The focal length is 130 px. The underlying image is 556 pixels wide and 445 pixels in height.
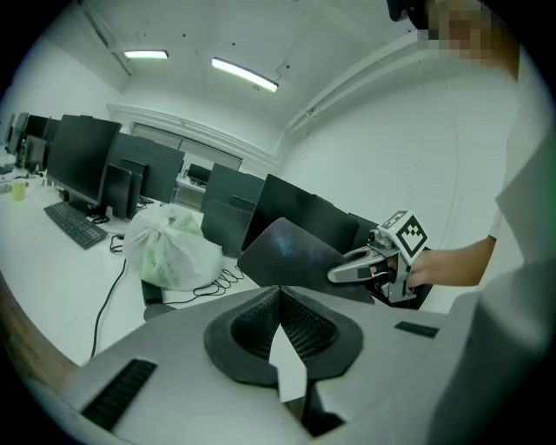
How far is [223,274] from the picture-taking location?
0.51 m

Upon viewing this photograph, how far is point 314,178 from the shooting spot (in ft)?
6.09

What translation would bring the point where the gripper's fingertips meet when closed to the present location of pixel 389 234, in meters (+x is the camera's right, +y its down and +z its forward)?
(0.176, -0.033, 0.070)

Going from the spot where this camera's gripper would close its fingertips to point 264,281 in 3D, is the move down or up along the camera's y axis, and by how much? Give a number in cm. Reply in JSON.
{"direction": "down", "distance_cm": 6.0}

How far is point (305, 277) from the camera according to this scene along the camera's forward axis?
23.4 cm

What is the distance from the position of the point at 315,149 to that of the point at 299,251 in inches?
94.67

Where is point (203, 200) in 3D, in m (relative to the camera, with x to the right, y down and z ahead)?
(-0.459, -0.134, 0.731)

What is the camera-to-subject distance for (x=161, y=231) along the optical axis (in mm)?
291

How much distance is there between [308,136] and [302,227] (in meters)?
2.86

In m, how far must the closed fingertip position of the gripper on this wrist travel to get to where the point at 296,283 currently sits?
0.14

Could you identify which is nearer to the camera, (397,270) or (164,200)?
(397,270)

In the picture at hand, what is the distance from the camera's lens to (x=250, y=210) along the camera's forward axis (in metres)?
0.73

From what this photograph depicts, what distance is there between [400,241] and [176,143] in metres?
4.43

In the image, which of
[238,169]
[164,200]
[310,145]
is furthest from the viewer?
[238,169]

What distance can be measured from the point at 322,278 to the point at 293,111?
139.03 inches

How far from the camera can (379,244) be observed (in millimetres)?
207

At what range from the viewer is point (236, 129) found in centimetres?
260.8

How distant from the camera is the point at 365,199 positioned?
1.03 m

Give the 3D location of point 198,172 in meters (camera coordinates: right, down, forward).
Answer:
(-1.879, -1.164, 2.680)

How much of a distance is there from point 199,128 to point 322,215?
3.46m

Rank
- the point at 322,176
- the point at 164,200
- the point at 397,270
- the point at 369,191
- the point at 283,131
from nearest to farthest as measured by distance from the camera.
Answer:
the point at 397,270 < the point at 164,200 < the point at 369,191 < the point at 322,176 < the point at 283,131

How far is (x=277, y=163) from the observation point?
322.2cm

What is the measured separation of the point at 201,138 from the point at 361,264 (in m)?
3.94

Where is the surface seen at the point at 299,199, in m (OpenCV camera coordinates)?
(0.082, -0.092, 0.522)

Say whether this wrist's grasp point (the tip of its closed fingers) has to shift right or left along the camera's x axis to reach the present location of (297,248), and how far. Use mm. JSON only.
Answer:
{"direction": "right", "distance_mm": 27}

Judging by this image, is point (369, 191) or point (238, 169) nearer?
point (369, 191)

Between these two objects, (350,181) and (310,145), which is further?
(310,145)
